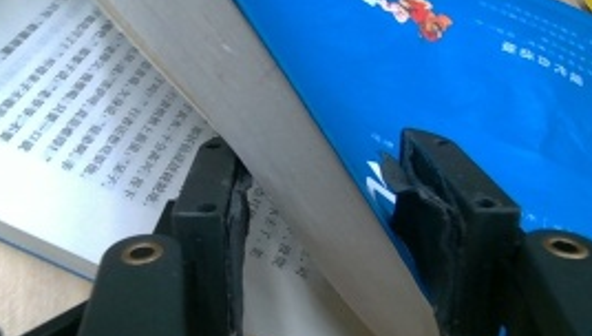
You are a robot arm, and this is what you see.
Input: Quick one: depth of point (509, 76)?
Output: around 0.186 m
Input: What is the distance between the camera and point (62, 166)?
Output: around 0.130 m
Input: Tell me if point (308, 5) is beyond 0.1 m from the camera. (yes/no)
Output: yes
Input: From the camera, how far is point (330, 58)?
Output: around 0.167 m
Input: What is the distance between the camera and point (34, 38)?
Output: around 0.147 m
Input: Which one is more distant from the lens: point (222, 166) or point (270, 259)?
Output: point (270, 259)
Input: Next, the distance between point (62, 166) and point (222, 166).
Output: around 0.068 m
